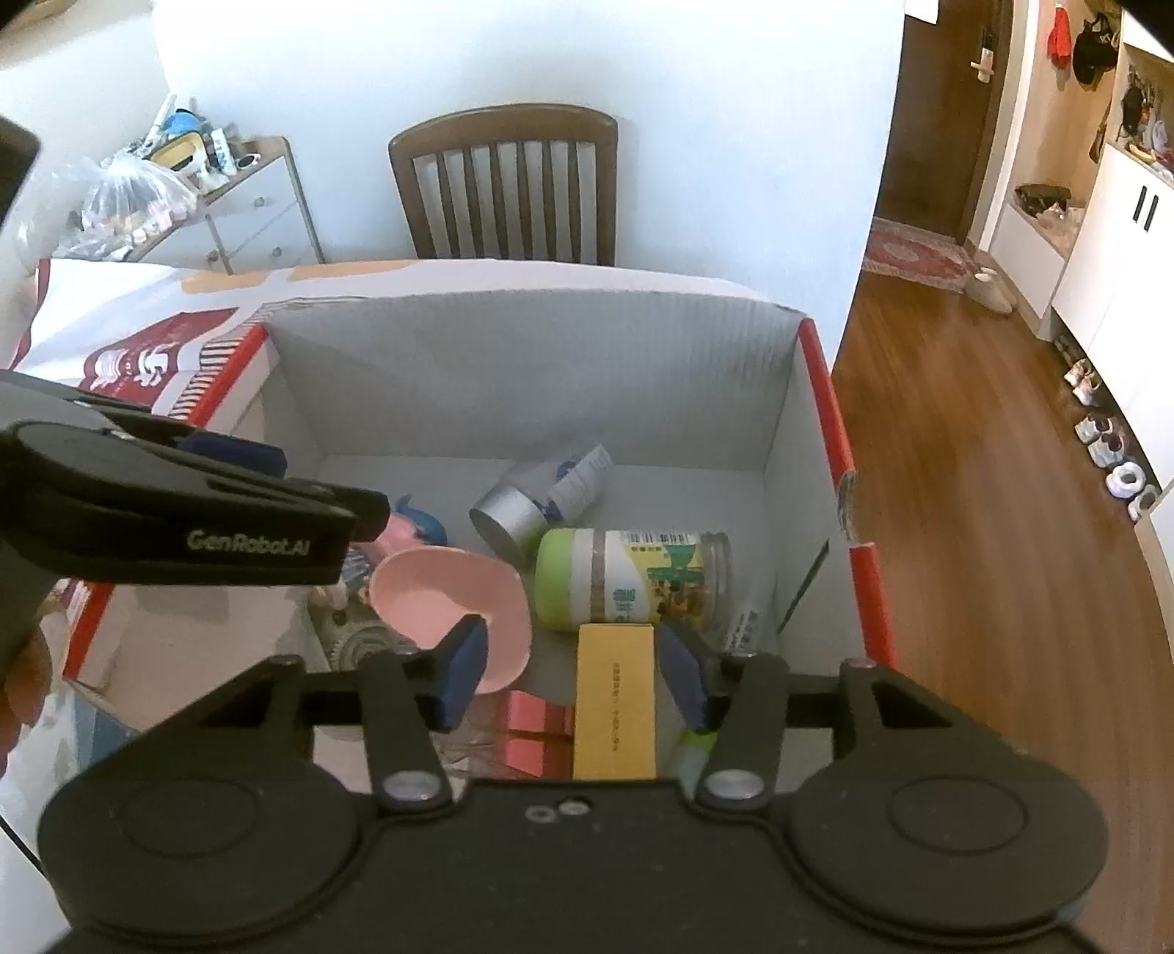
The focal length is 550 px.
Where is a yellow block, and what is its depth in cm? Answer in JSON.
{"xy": [617, 671], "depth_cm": 20.5}
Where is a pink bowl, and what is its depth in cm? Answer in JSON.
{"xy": [425, 588], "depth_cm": 24.3}
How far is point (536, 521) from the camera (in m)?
0.255
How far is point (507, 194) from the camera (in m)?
1.018
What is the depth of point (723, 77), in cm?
75.0
